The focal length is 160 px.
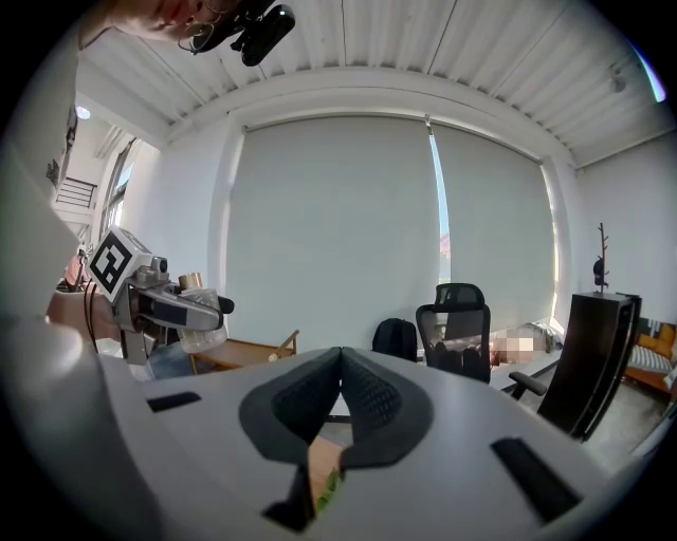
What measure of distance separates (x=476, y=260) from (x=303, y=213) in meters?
1.49

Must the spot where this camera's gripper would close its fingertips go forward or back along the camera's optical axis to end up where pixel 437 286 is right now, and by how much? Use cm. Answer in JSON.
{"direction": "forward", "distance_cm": 80.6}

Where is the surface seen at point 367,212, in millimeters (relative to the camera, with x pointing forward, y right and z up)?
(1179, 211, 443)

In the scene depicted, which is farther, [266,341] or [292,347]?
[266,341]

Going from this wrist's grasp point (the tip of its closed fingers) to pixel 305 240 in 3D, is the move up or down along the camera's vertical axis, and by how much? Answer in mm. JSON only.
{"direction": "up", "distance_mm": 286}

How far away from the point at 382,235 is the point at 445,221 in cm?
55.7

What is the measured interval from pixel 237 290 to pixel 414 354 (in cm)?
149.8

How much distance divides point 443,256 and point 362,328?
867mm

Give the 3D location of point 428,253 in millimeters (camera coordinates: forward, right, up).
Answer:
(1164, 700, 138)

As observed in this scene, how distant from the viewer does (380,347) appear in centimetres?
104.4

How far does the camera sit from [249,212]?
4.015 ft

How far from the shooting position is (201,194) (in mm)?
1050

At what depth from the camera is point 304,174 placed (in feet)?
3.92

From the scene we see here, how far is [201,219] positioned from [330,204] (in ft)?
3.57

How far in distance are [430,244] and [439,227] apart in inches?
6.70

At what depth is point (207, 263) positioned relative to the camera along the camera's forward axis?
1.05 metres

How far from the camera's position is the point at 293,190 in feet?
3.94

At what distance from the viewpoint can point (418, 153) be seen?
44.98 inches

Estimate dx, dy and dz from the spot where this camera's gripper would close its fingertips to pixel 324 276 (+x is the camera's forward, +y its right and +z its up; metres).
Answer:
(1.098, -0.114, 0.009)

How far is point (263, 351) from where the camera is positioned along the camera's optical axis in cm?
95.1

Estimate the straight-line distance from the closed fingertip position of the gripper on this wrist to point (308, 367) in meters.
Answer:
0.03

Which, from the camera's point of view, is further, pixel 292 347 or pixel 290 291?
pixel 290 291

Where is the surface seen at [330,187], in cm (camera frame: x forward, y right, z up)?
(118.6, -7.6, 66.1)

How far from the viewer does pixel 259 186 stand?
121.6 cm
